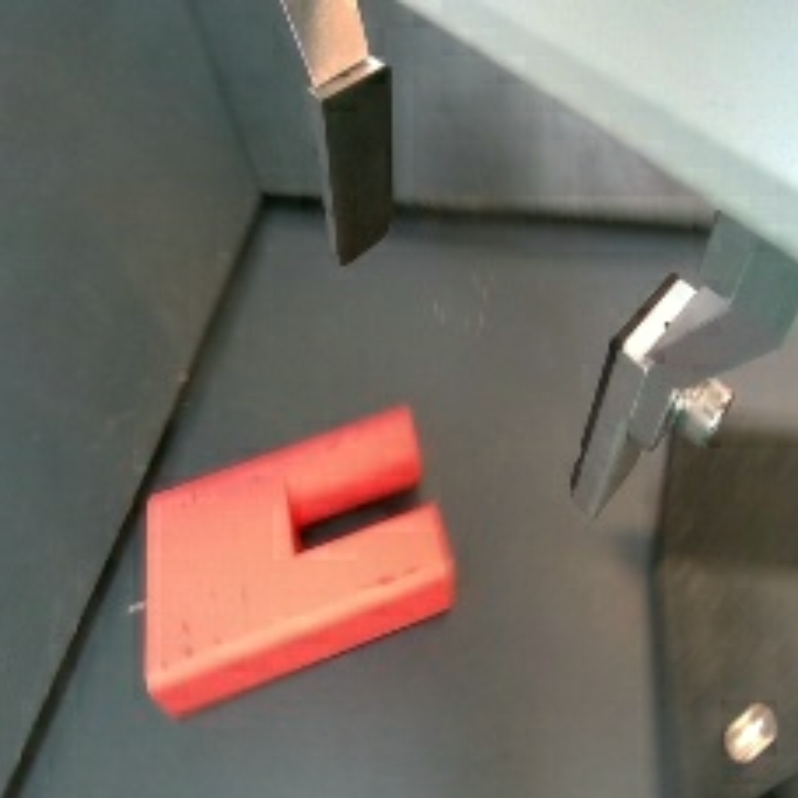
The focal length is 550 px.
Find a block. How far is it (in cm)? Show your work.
Location: (232, 600)
Edges: (147, 612), (434, 509)
Span in pixels = √((434 − 147)² + (612 − 509)²) = 305 px
Physical span ≈ 9.9 cm
Distance = focal length × physical span / span in pixels = 550 × 9.9 / 305 = 17.9 cm
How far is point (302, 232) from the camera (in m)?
0.30
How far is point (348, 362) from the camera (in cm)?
25.9
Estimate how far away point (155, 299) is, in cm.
24.6
